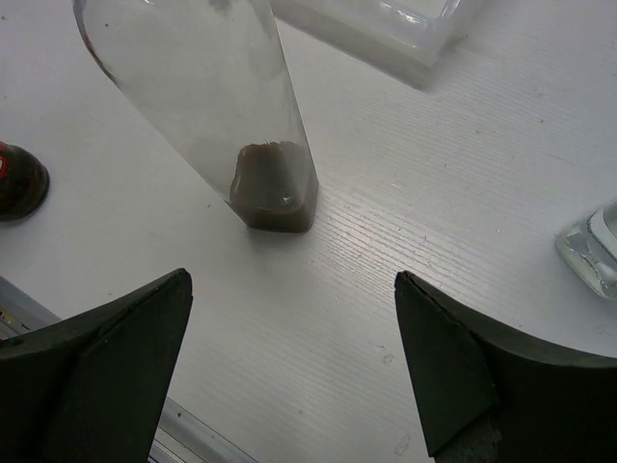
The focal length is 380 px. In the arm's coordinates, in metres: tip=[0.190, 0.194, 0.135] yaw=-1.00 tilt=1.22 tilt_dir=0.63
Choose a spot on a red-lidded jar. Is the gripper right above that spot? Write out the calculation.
Red-lidded jar: at (24, 177)
Where the gripper would land: (325, 316)
Gap right in the picture ≈ -0.241 m
Gap up in the picture ≈ 0.107 m
Picture right, in the arm's axes = (cos(yaw), sin(yaw)) = (cos(-1.00), sin(-1.00)) = (0.540, -0.841)
Picture up, in the arm's axes = (-sin(yaw), cos(yaw)) = (0.841, 0.540)
Move = gap right * picture right + gap up * picture up = -0.241 * (0.540, -0.841) + 0.107 * (0.841, 0.540) = (-0.040, 0.260) m
New position = tip + move = (0.190, 0.194) + (-0.040, 0.260) = (0.150, 0.454) m
Length of the move = sqrt((-0.040)^2 + 0.260^2) = 0.263 m
Lined up (within 0.02 m)? 0.263 >= 0.02, so no
